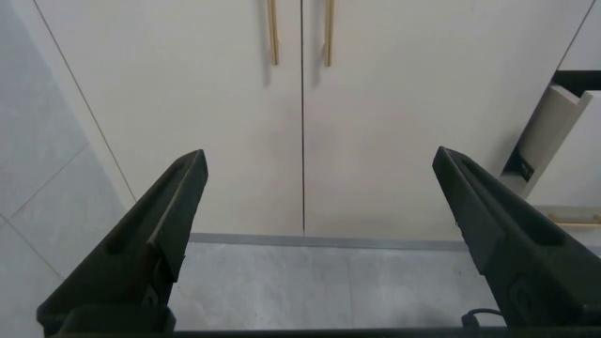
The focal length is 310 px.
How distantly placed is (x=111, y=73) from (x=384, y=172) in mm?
570

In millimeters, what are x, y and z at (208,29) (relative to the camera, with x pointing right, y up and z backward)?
(-145, 230, -487)

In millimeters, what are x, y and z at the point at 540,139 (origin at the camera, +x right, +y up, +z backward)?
(462, 64, -574)

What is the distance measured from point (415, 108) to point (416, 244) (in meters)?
0.479

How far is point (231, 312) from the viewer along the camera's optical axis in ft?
2.510

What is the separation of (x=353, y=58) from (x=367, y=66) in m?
0.028

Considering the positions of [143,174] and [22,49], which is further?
[143,174]

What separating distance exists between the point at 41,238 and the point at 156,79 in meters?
0.348

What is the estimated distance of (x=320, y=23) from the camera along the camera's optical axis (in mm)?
474

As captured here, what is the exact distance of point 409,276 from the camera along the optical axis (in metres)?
0.825

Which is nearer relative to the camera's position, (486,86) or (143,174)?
(486,86)

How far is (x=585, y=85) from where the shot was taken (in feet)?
1.738

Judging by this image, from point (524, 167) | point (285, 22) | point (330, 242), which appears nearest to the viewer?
point (285, 22)

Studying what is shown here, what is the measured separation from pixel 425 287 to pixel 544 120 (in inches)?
19.03

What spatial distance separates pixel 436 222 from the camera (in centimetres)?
78.8

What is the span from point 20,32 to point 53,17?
54mm

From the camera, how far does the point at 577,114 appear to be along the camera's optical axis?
482 millimetres

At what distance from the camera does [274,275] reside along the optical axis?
0.840 metres

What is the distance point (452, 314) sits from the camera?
745 millimetres

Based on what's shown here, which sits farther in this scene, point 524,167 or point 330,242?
point 330,242

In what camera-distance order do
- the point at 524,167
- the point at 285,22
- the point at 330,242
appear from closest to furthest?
the point at 285,22 → the point at 524,167 → the point at 330,242

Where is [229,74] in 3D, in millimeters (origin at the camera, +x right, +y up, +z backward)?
(-120, 173, -536)

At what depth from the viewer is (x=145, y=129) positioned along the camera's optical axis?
62.0 cm
